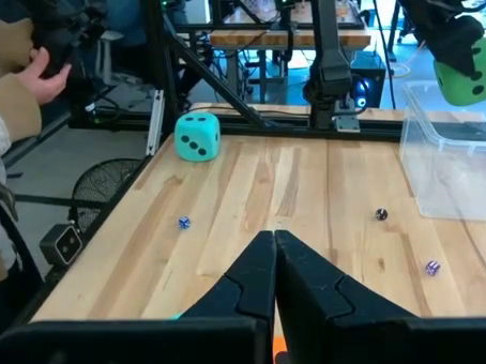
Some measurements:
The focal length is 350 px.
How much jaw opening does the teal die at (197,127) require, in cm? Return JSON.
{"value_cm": 9.0}
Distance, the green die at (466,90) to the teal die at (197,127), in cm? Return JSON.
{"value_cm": 46.8}
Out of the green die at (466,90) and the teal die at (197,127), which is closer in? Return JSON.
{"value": "green die"}
